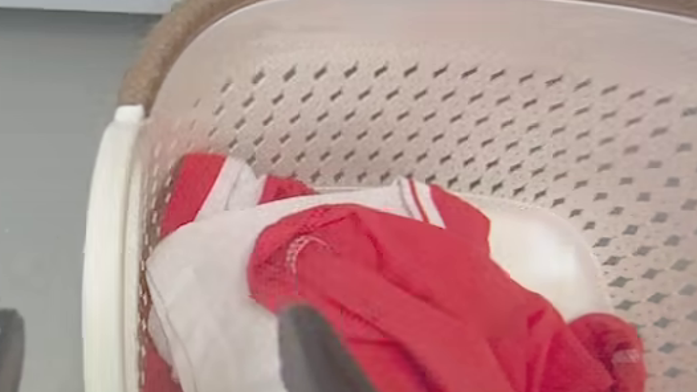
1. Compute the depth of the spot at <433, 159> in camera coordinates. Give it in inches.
14.7 inches
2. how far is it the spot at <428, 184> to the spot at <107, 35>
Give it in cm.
19.6 centimeters
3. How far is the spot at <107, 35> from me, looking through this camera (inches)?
14.4 inches
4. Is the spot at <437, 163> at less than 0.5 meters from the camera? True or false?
True
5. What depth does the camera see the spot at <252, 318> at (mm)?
287 millimeters
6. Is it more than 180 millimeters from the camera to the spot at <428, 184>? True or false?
True
